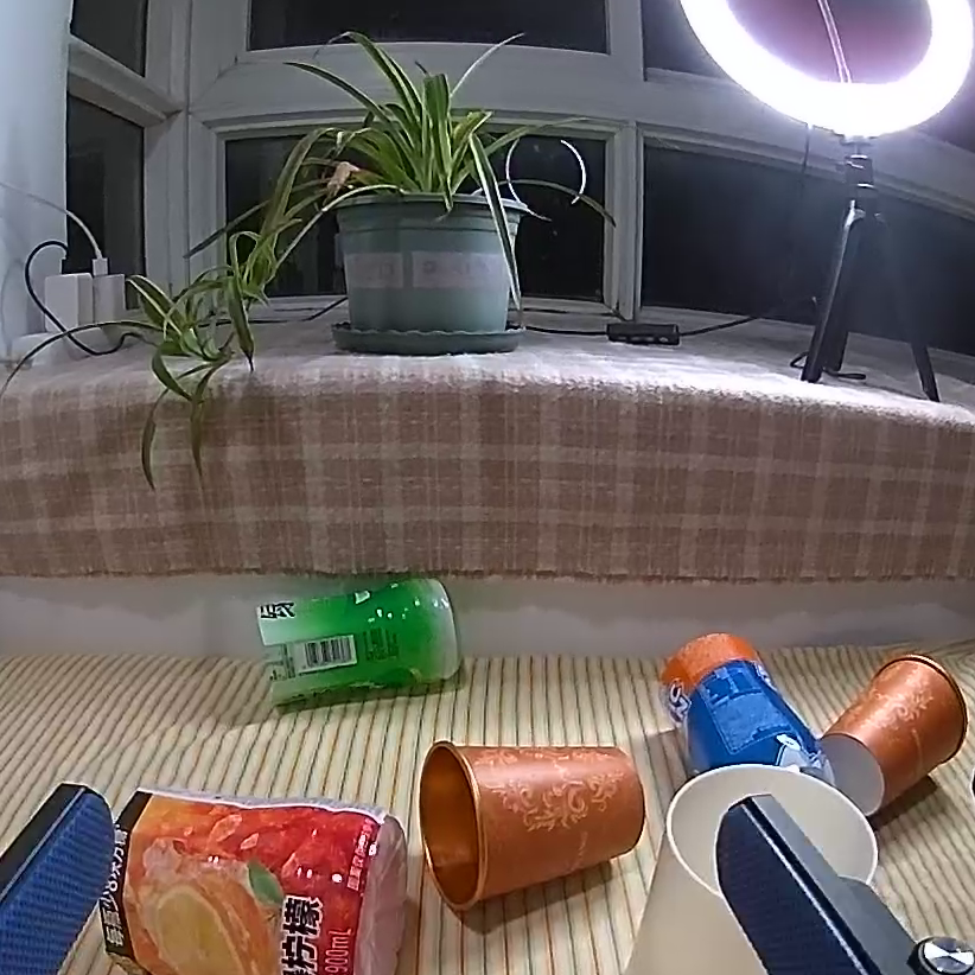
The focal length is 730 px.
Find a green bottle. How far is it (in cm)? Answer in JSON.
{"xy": [365, 642], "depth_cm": 43.9}
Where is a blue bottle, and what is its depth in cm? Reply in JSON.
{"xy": [739, 719], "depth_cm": 32.8}
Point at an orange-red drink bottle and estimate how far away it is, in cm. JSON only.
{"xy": [253, 909], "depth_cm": 21.8}
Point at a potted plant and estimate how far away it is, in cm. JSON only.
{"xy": [425, 256], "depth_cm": 49.0}
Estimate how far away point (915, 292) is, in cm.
110.1
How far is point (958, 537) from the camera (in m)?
0.459
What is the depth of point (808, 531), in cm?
46.2
